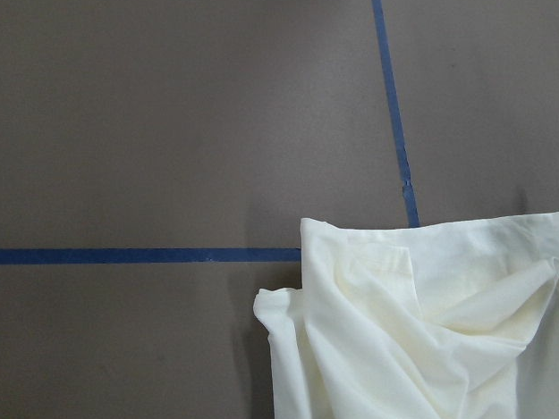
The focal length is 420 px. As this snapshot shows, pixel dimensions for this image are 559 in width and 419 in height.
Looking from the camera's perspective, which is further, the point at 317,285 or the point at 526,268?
the point at 526,268

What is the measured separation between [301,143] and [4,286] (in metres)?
0.229

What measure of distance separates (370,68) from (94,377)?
1.084 feet

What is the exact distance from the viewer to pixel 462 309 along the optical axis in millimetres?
315

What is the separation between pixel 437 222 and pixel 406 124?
0.093m

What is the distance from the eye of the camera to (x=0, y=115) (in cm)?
28.9

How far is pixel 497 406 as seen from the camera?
30.4 centimetres

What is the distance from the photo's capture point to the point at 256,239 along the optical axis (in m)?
0.304

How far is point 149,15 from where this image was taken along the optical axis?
0.341 m

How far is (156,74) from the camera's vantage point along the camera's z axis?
32.6cm

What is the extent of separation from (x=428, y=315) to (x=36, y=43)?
0.357 meters

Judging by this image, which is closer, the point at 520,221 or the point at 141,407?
the point at 141,407

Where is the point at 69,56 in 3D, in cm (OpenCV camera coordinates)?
(-15.8, -11.5, 31.3)

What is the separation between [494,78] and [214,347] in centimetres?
37.3

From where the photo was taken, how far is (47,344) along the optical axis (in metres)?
0.253

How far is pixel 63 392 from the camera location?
0.812 feet

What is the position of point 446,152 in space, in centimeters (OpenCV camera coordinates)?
(15.1, -5.2, 37.5)

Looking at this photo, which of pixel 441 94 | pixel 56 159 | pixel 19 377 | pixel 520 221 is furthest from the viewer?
pixel 441 94

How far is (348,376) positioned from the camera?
0.263 meters

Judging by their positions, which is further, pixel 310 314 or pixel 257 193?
pixel 257 193

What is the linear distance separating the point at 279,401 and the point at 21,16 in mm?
336

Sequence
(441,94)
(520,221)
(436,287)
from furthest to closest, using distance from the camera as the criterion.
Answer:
(441,94) > (520,221) > (436,287)

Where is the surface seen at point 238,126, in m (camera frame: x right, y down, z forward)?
(-0.033, -0.066, 0.330)
